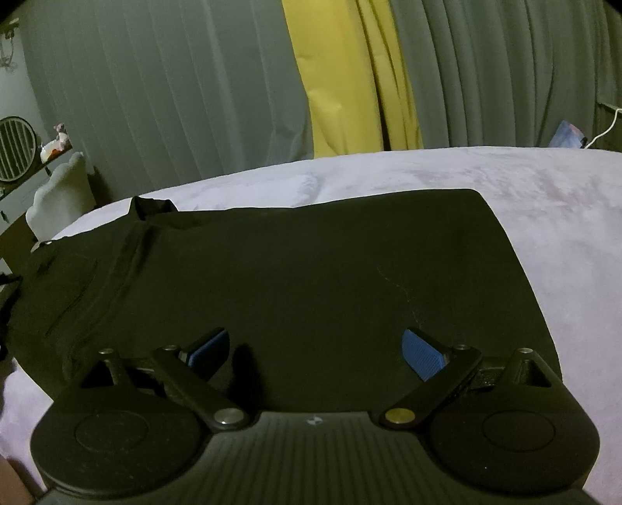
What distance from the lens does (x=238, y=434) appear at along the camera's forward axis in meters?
0.05

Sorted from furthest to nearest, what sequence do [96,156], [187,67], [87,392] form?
1. [96,156]
2. [187,67]
3. [87,392]

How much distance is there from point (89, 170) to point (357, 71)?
1.55m

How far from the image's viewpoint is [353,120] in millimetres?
869

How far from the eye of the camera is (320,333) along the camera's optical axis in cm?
15.8

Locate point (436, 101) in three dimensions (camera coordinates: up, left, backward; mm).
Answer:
(590, -430, -850)

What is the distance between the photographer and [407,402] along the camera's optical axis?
0.206ft

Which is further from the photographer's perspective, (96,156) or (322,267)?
(96,156)

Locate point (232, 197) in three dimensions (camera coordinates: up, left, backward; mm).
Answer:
(96, 114, -381)

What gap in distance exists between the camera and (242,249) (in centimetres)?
21.4

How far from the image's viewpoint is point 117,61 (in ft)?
2.76

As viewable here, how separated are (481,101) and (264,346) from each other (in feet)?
3.74

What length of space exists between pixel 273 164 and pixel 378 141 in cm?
38.8

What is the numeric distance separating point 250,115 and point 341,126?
34.5 centimetres

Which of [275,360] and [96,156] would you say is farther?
[96,156]

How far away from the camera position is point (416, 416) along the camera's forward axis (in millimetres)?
57

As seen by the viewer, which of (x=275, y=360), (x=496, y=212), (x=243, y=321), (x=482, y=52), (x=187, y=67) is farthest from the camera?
(x=187, y=67)

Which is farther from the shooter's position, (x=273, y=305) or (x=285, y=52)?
(x=285, y=52)

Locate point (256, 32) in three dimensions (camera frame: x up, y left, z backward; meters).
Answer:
(0.798, 0.201, -0.739)

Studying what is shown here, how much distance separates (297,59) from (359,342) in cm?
95.6

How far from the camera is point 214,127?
39.70 inches

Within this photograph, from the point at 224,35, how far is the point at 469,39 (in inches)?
34.27

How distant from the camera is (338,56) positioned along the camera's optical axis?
29.78 inches
